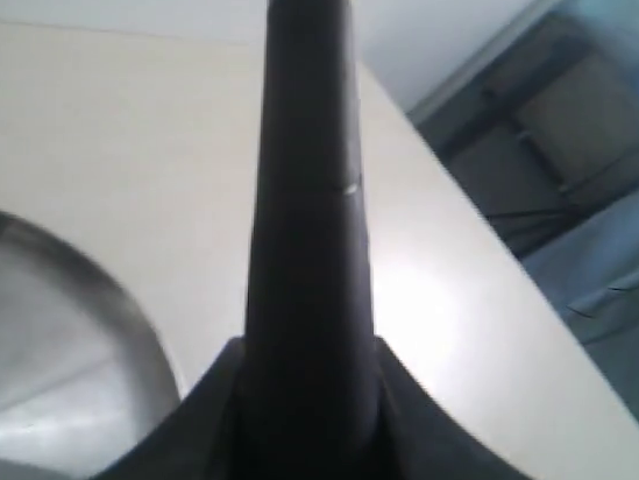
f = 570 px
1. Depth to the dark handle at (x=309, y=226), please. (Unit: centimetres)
9.2
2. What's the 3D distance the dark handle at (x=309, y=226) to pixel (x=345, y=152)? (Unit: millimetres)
17
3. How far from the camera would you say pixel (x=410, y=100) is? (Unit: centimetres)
139.3
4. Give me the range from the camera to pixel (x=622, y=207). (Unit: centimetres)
218.4
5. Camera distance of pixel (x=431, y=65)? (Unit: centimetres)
123.2
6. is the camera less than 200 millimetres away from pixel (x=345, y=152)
yes
